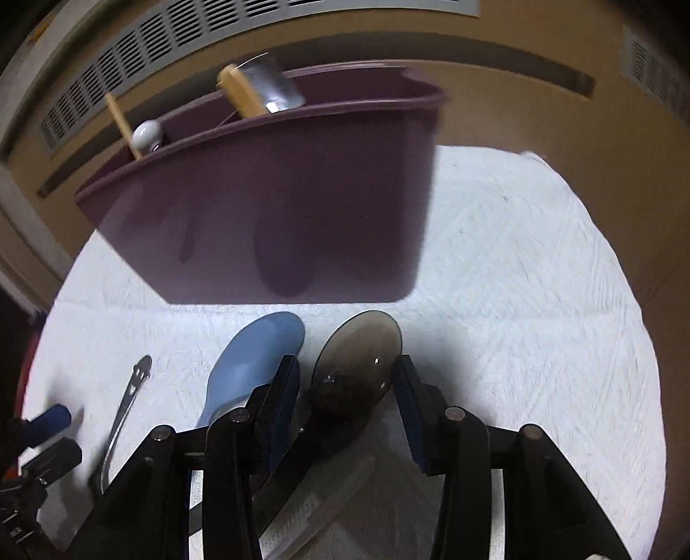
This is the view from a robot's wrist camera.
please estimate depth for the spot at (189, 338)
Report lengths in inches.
The camera is 5.8 inches from the spot at (189, 338).
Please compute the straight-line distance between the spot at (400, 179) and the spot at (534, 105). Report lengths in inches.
It's about 9.9 inches.
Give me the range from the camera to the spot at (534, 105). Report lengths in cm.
18.5 centimeters, roughly.
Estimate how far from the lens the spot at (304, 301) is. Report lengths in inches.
Maybe 5.8 inches.
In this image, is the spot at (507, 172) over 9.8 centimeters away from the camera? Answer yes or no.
Yes.
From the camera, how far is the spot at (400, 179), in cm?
Roughly 8.4 centimeters.
